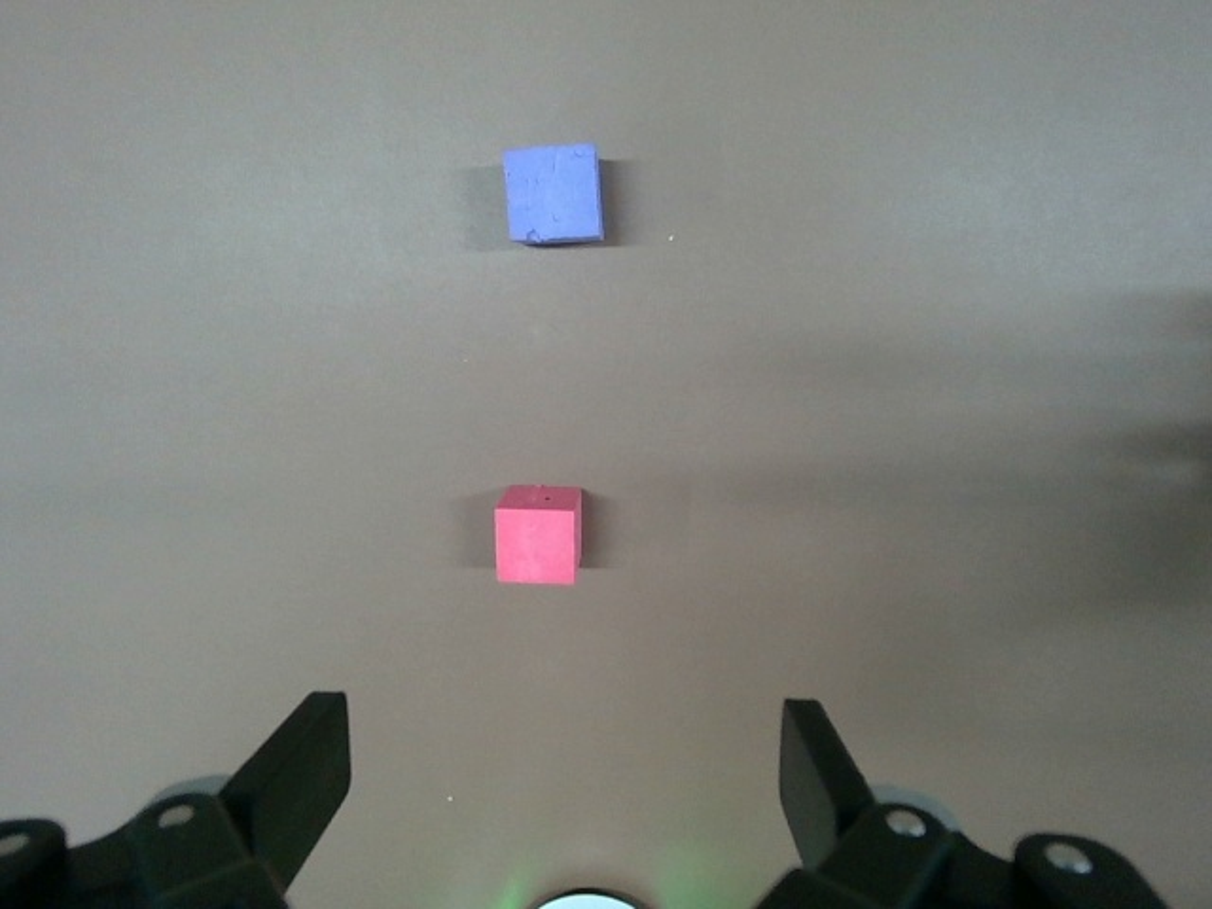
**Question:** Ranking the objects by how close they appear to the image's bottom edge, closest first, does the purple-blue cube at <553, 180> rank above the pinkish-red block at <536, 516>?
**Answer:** No.

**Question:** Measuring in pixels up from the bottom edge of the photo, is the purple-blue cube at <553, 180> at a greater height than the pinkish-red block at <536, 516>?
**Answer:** Yes.

